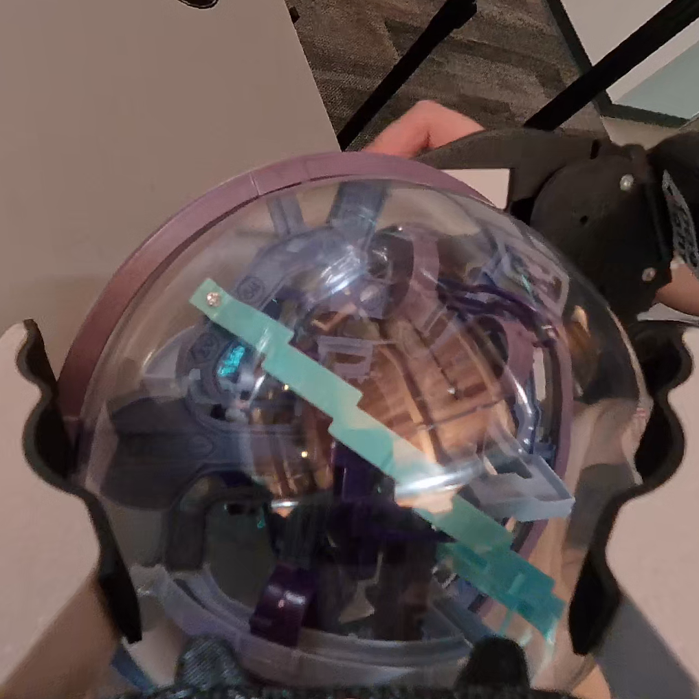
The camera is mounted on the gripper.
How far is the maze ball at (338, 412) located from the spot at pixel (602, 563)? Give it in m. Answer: Around 0.054 meters, point to point.
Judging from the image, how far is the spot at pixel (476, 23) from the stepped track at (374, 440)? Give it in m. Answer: ~2.390 meters
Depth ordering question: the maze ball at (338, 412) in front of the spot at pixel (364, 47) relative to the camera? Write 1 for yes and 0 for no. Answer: 1
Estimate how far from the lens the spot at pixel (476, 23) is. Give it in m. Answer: Close to 2.095 meters.
